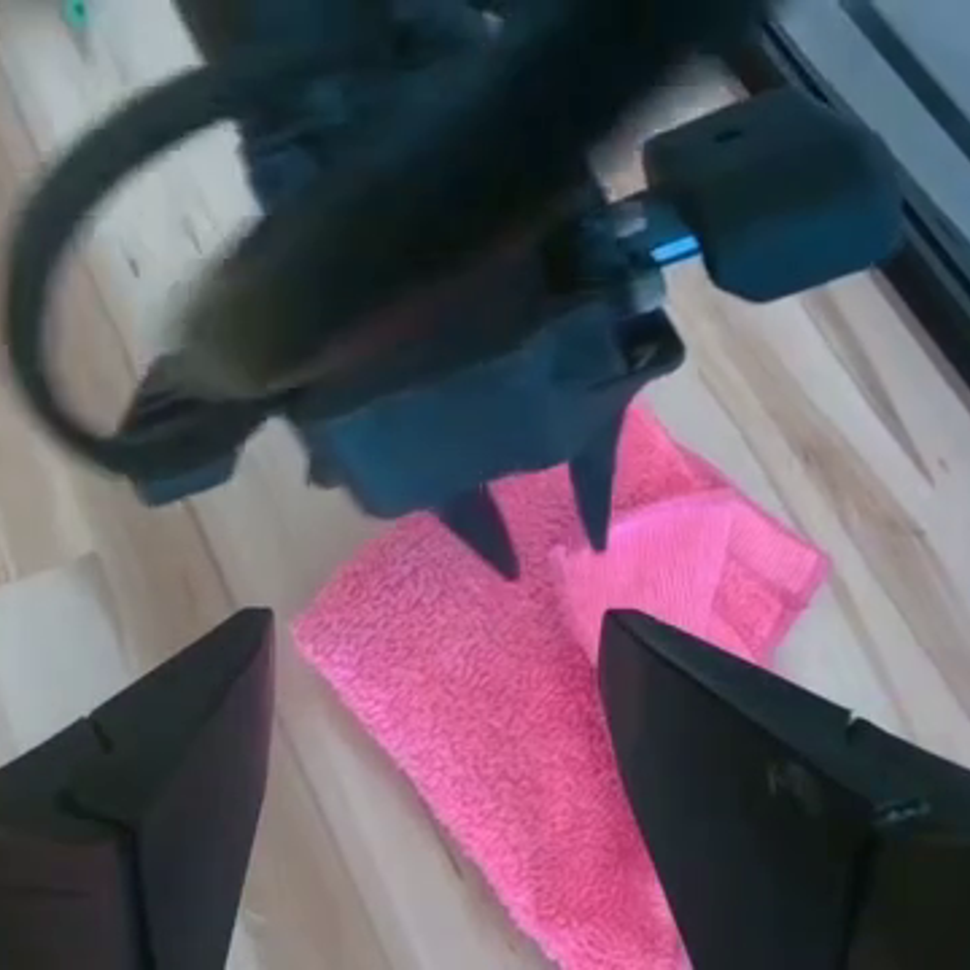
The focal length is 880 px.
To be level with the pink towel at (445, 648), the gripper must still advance 16 cm.
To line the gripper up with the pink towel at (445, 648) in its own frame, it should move 2 cm to the right and 10 cm down.
